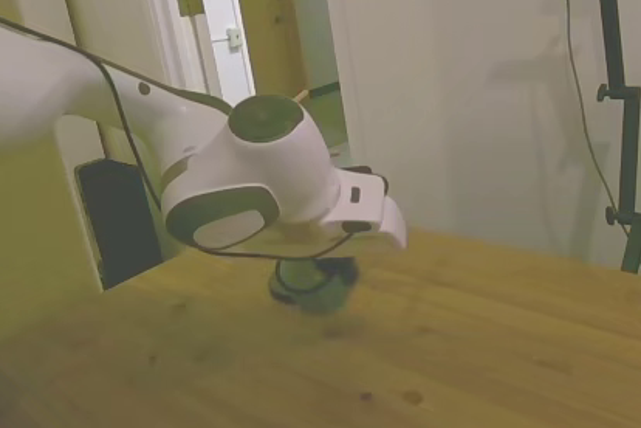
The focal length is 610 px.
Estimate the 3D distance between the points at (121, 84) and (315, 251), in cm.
30.0
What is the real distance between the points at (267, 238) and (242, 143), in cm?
19.6
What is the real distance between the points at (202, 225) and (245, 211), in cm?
4.2
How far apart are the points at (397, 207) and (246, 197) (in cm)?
20.2
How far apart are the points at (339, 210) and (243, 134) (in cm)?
15.4
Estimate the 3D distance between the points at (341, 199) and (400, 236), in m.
0.089
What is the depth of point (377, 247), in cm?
73.2
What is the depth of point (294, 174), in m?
0.594
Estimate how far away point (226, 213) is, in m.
0.580
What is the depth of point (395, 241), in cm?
71.1
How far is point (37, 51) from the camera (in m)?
0.478
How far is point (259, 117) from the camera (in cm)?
58.1
